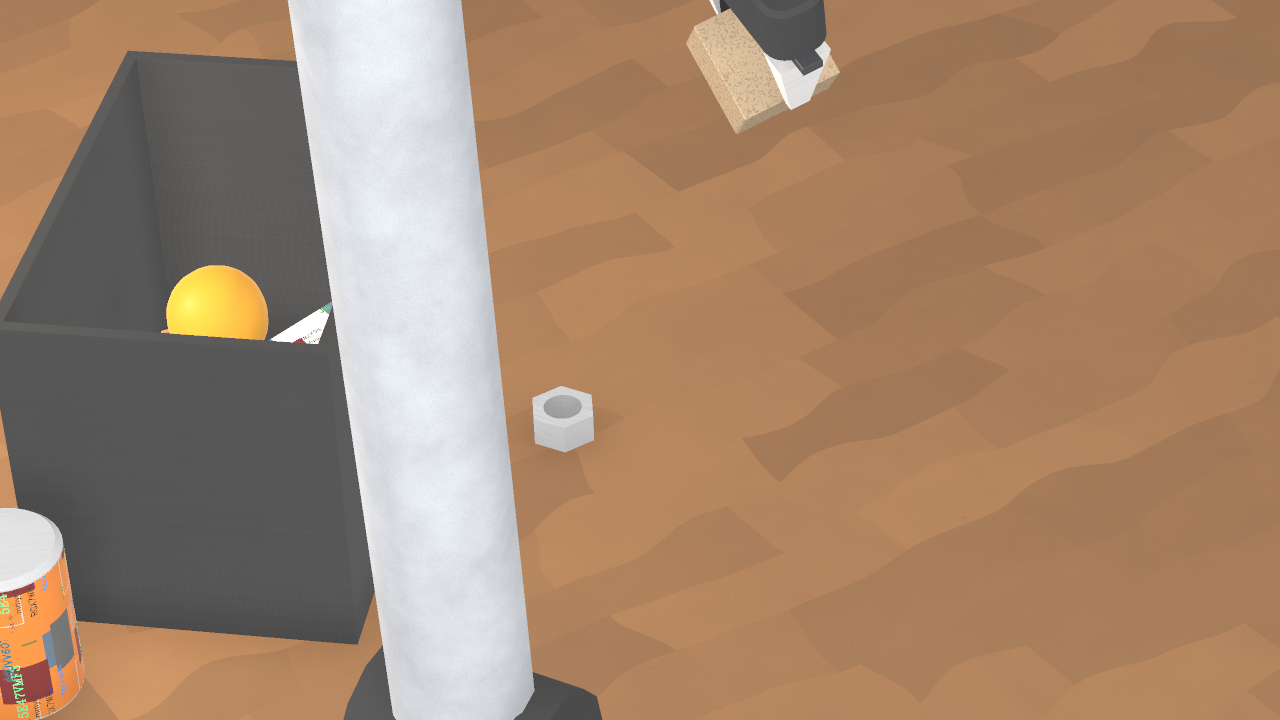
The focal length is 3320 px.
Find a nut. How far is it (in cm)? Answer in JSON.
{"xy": [563, 419], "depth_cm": 213.7}
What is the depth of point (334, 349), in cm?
188.2
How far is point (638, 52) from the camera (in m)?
2.528
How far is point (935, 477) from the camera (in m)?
2.114
